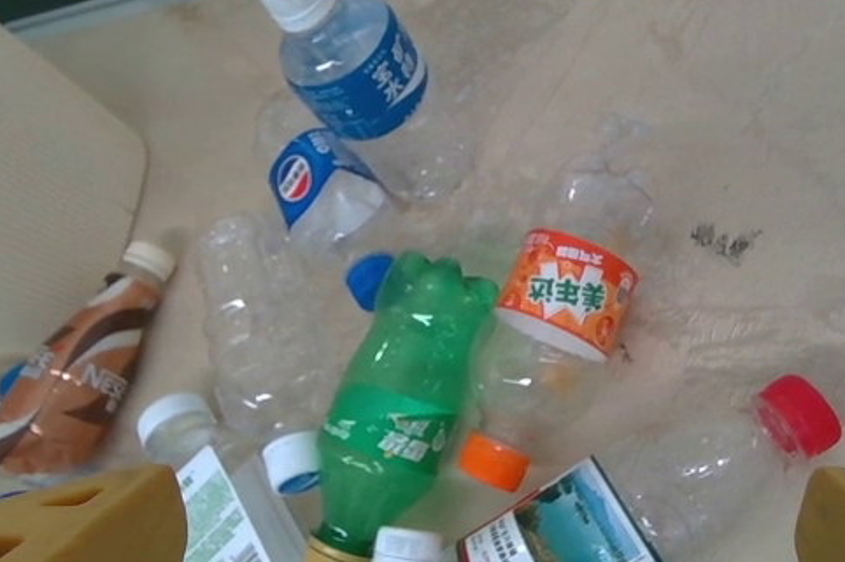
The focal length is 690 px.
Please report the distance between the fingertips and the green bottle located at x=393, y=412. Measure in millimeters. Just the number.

227

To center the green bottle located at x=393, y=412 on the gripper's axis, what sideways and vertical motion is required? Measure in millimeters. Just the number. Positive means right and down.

-44, 135

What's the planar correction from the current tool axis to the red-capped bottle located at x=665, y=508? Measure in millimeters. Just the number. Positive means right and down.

66, 132

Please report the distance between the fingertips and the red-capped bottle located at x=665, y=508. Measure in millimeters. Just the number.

191

